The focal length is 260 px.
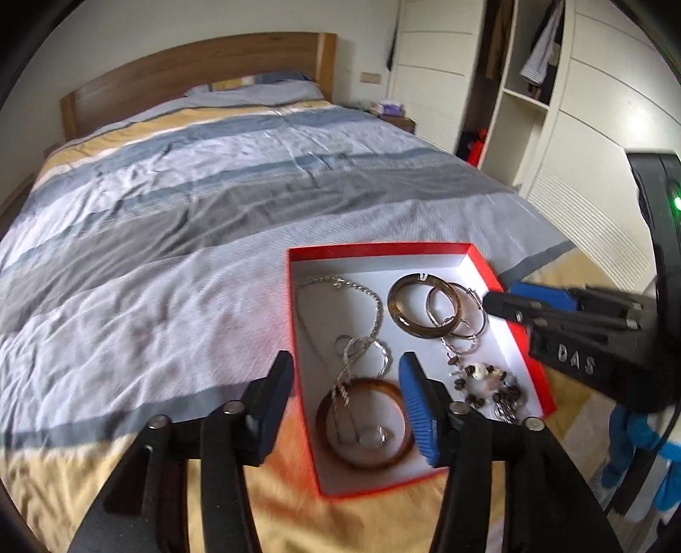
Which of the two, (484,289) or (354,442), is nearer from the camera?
(354,442)

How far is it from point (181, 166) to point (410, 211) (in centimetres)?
52.5

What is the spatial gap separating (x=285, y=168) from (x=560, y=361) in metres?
0.51

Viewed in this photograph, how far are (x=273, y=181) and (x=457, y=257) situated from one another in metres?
0.33

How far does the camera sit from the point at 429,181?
476 mm

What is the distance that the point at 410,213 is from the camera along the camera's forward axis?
0.36 m

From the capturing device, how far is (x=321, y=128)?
729mm

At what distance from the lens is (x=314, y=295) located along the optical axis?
24.8 centimetres

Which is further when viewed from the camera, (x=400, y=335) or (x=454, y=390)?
(x=400, y=335)

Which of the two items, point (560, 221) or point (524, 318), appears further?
point (560, 221)

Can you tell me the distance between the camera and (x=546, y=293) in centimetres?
15.1

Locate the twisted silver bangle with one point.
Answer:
(362,353)

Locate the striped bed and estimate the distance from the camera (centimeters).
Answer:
[170,204], 35.9 centimeters

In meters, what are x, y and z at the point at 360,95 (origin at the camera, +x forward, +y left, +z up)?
(1.562, -0.102, 1.449)

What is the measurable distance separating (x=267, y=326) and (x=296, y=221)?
0.16 meters

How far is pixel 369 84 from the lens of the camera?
1519 mm

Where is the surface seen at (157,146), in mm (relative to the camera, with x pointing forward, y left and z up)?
(617, 643, 490)

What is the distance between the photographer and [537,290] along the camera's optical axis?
158 mm

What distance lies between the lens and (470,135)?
1.29 metres
